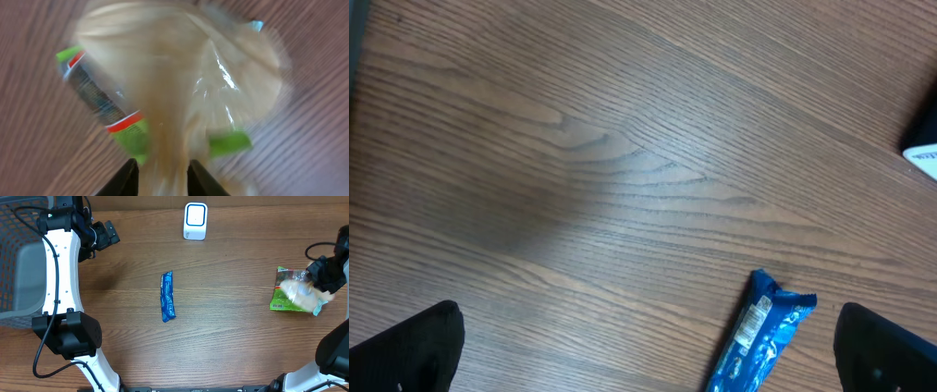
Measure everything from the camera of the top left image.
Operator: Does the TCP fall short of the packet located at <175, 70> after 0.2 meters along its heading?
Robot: no
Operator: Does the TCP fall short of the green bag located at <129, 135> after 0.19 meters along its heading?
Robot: no
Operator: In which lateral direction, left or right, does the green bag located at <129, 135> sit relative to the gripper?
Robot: left
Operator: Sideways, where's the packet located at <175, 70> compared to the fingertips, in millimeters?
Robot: right by 14
